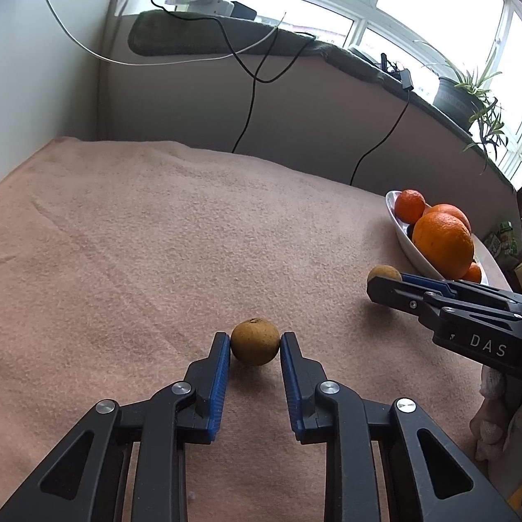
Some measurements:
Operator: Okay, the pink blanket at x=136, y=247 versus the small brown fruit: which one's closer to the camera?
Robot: small brown fruit
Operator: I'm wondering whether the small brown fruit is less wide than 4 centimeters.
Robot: Yes
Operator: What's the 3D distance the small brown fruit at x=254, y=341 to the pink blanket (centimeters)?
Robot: 10.4
